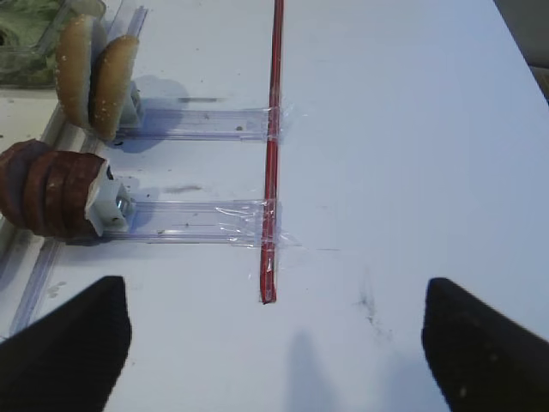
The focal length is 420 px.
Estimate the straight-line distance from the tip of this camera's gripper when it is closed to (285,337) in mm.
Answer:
152

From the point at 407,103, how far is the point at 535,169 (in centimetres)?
11.8

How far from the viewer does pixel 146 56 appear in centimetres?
42.5

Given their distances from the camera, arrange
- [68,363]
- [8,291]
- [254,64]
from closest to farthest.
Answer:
[68,363], [8,291], [254,64]

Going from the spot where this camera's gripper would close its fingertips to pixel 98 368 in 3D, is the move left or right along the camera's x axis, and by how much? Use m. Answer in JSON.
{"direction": "left", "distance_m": 0.043}

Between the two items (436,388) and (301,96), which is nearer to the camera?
(436,388)

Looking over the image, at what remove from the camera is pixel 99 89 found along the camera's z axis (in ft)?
0.984

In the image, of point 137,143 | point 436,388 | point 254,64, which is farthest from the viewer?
point 254,64

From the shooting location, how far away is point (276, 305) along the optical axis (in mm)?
272

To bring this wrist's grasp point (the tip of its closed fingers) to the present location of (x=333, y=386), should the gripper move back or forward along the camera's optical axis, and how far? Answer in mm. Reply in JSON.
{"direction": "forward", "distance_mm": 125}

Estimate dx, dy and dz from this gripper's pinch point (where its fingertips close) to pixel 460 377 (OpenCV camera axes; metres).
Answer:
(0.043, 0.010, -0.020)

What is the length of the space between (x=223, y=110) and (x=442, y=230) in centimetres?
21.1

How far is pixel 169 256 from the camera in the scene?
29.3cm

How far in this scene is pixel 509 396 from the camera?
0.080 m

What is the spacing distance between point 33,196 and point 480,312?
251 mm

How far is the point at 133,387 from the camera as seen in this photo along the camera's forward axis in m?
0.244

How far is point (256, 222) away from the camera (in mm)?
309

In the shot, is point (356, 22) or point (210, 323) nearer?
point (210, 323)

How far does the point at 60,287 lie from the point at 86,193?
69 millimetres

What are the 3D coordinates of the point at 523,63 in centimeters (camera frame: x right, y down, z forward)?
(24.4, -12.9, 41.8)

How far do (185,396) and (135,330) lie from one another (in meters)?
0.053

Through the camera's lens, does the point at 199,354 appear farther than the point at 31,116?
No

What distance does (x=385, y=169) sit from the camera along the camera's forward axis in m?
0.339

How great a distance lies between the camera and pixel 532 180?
332 millimetres

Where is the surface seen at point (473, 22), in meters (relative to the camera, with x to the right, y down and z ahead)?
(0.214, -0.185, 0.460)

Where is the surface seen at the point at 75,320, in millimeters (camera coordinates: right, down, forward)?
(-43, 27, 91)

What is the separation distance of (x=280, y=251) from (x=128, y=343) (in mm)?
181
